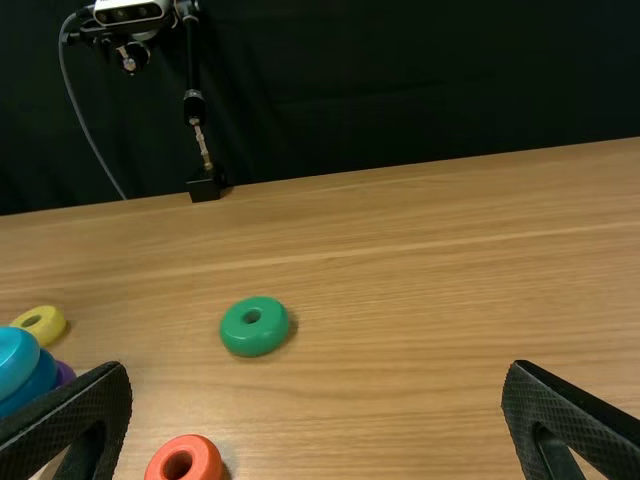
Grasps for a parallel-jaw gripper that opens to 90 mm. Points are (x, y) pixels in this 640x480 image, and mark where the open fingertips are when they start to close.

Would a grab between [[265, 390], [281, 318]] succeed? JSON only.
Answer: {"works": false, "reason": "finger_hits_object"}

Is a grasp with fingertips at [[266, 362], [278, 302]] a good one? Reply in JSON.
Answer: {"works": true}

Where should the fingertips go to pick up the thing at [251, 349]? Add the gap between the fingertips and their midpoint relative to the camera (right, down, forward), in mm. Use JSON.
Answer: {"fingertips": [[210, 347], [300, 316]], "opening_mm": 79, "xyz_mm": [-48, 76, 329]}

